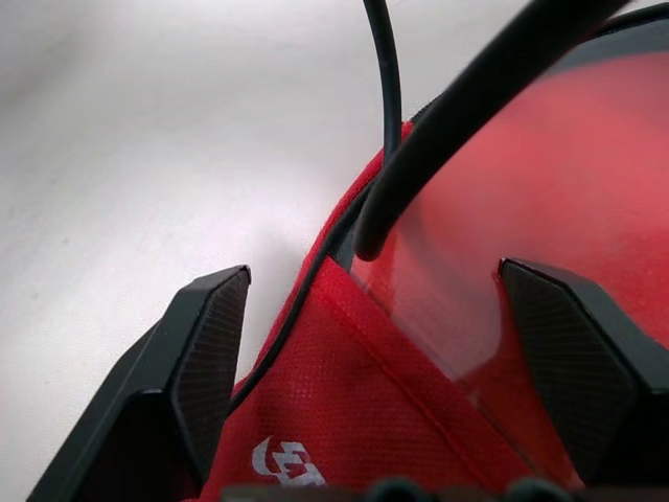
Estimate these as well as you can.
the spot at pixel (587, 476) distance from viewpoint:
70 millimetres
the spot at pixel (342, 205) z-depth:
115 millimetres
more remote of the spot at pixel (69, 182) and the spot at pixel (400, 340):
the spot at pixel (69, 182)
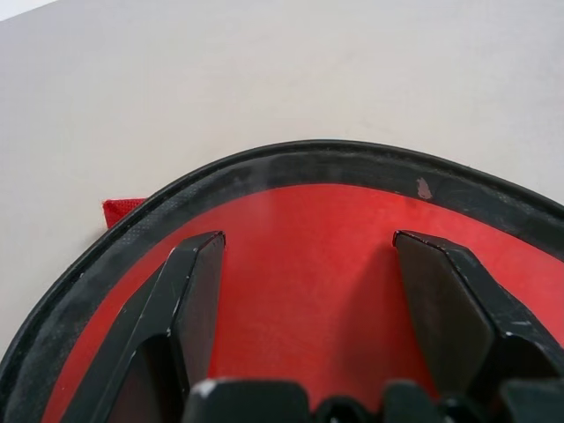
the spot at pixel (463, 196) distance from viewpoint:
121 millimetres
the spot at pixel (218, 227) z-depth:
120 millimetres
more remote of the spot at pixel (200, 242) and the spot at pixel (500, 181):
the spot at pixel (500, 181)
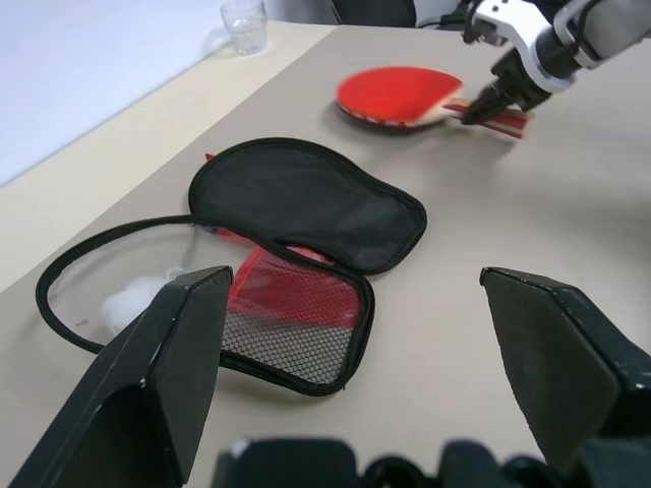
the spot at pixel (33, 168) distance from viewpoint:
568 millimetres
the spot at pixel (524, 77) z-depth:
378 millimetres
more remote of the spot at pixel (150, 182) and the spot at pixel (475, 260):
the spot at pixel (150, 182)
